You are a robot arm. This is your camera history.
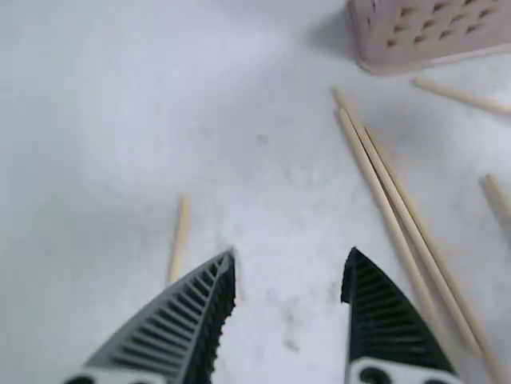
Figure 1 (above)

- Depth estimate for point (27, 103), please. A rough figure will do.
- Judging by eye, point (27, 103) is 25 cm from the camera.
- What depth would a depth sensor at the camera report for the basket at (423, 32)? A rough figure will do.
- The depth at the basket at (423, 32) is 20 cm.
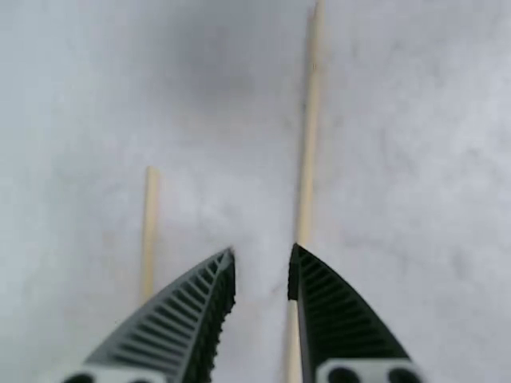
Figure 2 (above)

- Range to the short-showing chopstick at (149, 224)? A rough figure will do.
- Relative to the camera, the short-showing chopstick at (149, 224) sits at a depth of 17 cm.
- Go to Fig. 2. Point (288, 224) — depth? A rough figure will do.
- The estimated depth of point (288, 224) from the camera is 16 cm.
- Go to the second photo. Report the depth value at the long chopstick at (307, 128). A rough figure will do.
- Measured from the camera, the long chopstick at (307, 128) is 16 cm away.
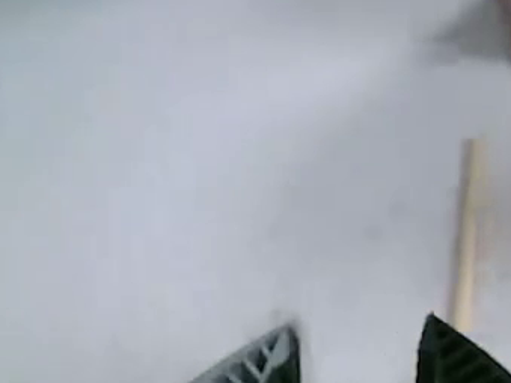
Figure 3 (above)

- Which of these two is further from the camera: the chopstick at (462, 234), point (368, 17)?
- Of the chopstick at (462, 234) and point (368, 17), the one farther from the camera is point (368, 17).
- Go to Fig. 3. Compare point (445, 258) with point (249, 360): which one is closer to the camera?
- Checking point (445, 258) against point (249, 360), the one with less depth is point (249, 360).
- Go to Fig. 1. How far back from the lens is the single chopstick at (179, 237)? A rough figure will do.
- Along the camera's viewing axis, the single chopstick at (179, 237) is 23 cm out.
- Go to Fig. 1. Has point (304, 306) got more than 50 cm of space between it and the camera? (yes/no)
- No
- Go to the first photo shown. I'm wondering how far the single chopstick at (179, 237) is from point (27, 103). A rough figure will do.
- The actual distance between point (27, 103) and the single chopstick at (179, 237) is close to 14 cm.
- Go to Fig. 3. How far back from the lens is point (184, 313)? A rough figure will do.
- The camera is separated from point (184, 313) by 25 cm.
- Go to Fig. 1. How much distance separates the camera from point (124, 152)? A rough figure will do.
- From the lens, point (124, 152) is about 24 cm away.
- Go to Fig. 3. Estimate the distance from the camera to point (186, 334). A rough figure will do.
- The estimated depth of point (186, 334) from the camera is 24 cm.
